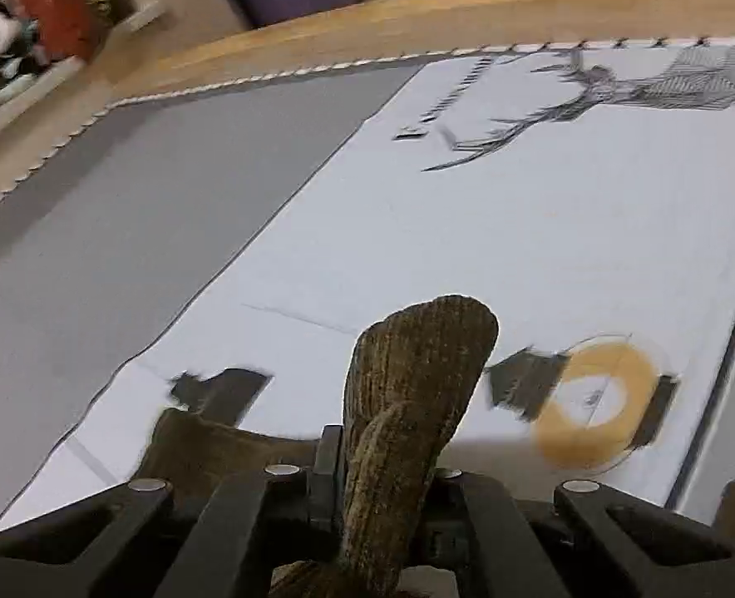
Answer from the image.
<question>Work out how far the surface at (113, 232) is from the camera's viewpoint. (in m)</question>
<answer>approximately 0.587 m</answer>
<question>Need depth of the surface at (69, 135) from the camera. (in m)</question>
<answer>approximately 1.079 m</answer>
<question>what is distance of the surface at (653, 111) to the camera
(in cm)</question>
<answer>approximately 35.8 cm</answer>
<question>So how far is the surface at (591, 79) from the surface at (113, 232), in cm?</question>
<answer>approximately 45.9 cm</answer>
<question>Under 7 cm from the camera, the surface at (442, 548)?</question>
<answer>nope</answer>
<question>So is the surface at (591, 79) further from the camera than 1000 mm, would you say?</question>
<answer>nope</answer>
